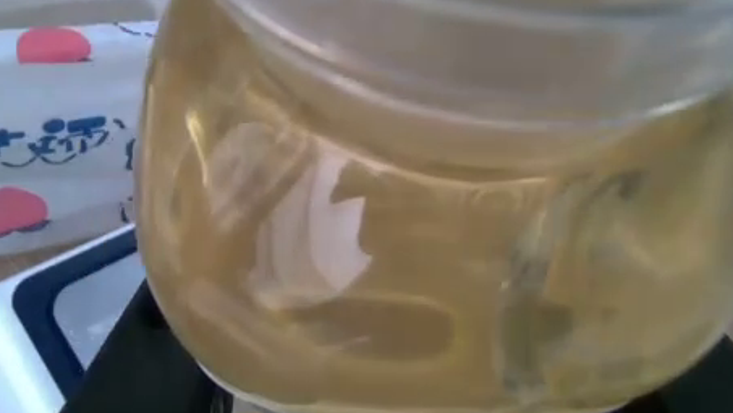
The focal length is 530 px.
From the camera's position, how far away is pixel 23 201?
0.776 ft

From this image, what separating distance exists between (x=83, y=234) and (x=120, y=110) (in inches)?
3.06

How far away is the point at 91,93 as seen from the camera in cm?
21.8

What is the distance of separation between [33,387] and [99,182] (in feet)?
0.331

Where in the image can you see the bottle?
[452,211]

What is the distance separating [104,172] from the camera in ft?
0.845

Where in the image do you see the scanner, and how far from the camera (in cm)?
(49, 357), 21.2 cm

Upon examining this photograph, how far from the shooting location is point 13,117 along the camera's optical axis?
0.674ft

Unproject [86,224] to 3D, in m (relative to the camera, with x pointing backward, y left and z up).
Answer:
(-0.270, 0.147, -0.009)

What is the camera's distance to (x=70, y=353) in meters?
0.217

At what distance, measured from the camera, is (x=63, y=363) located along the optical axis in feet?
0.702

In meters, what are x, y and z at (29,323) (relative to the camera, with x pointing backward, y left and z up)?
(-0.213, 0.141, -0.049)

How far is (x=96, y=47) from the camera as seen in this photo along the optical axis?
0.207 m

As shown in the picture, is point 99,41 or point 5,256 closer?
point 99,41

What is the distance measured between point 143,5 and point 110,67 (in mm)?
163

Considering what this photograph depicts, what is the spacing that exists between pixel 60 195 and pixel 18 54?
83 millimetres

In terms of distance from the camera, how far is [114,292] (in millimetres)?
238
